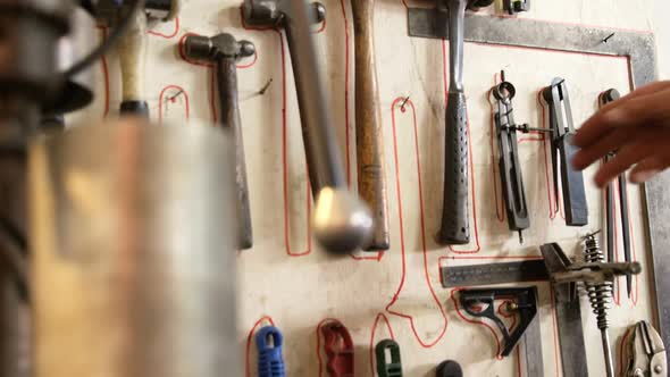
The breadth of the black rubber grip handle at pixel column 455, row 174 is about 0.1 feet.
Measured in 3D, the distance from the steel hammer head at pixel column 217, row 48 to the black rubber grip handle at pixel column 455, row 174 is 1.2 feet.
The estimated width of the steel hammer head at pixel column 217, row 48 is 0.1 feet.
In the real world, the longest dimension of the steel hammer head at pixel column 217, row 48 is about 0.3 feet.
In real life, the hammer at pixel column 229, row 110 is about 0.9 feet long.
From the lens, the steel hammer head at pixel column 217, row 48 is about 4.4 feet away.
